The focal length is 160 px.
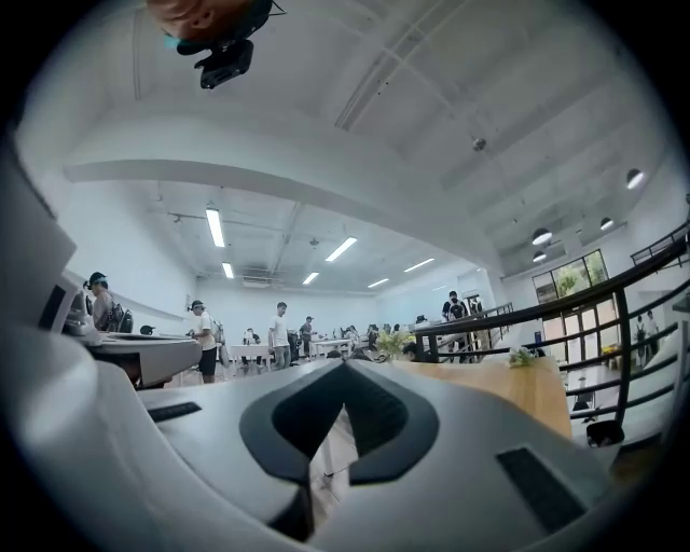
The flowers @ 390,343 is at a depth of 0.84 metres.
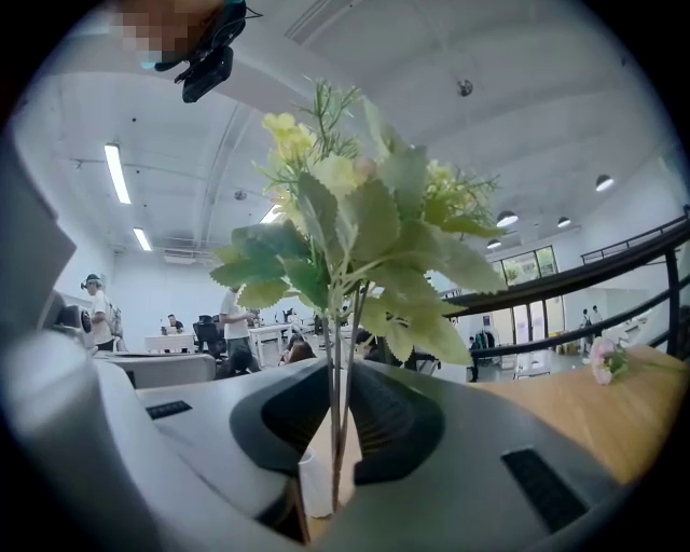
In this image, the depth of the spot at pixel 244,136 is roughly 1.62 metres.
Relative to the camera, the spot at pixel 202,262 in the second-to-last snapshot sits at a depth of 4.13 metres.
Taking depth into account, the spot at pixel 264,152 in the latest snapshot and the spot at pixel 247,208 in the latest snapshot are 1.59 metres apart.
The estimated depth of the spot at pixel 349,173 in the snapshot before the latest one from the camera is 1.39 metres.
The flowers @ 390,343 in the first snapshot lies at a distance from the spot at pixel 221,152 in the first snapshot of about 1.65 metres.
